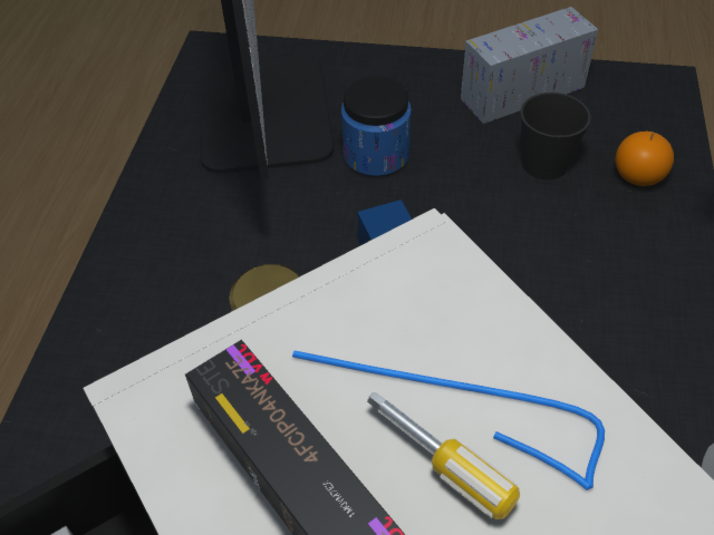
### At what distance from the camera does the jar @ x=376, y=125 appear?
About 945 mm from the camera.

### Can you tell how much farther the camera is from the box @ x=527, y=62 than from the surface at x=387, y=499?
539 mm behind.

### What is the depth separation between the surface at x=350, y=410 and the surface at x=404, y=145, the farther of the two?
Roughly 467 mm farther from the camera.

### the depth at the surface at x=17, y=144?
Close to 2078 mm.

